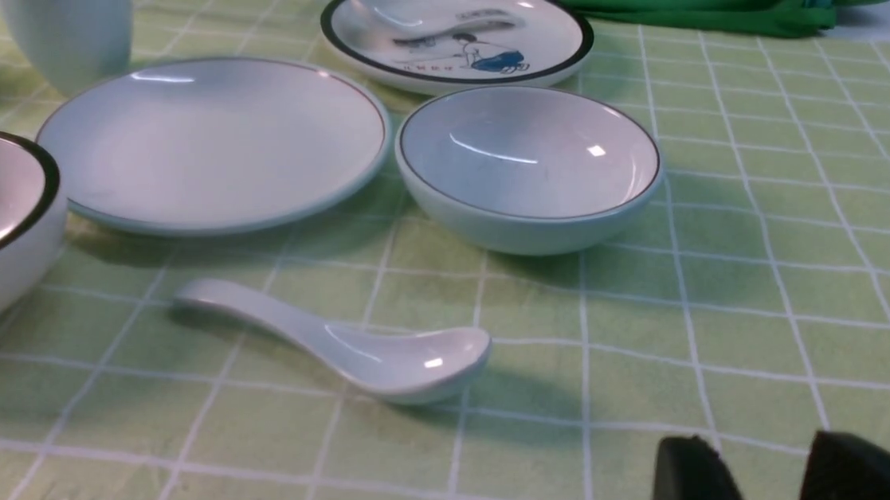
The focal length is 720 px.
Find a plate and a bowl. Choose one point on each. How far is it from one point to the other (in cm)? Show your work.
Plate: pixel (529, 54), depth ~ 52.0 cm
Bowl: pixel (529, 164), depth ~ 40.3 cm
Difference across the image ~ 10.1 cm
Depth difference = 52.0 - 40.3 = 11.7 cm
Straight-line distance = sqrt(difference across the image**2 + depth difference**2) = sqrt(10.1**2 + 11.7**2) = 15.5 cm
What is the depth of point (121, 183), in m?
0.367
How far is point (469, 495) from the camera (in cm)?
25.3
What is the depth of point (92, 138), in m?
0.390
